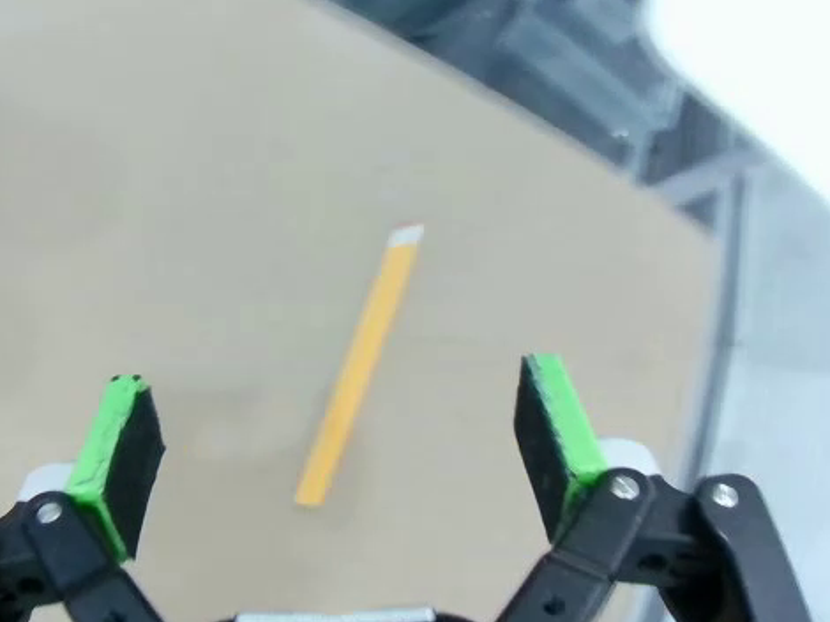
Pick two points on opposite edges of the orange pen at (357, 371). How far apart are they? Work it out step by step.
Physical span ≈ 18.7 cm
Endpoints: (308, 505), (411, 227)
Apparent span = sqrt((411 - 308)^2 + (505 - 227)^2) = 296 px
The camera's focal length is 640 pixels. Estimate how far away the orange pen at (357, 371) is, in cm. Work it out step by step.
Depth = focal length * physical span / apparent span = 640 * 18.7 / 296 = 40.4 cm
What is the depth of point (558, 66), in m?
1.619
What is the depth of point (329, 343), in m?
0.380
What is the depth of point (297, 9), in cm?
44.0
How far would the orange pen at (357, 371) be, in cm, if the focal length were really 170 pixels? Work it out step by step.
Depth = focal length * physical span / apparent span = 170 * 18.7 / 296 = 10.7 cm
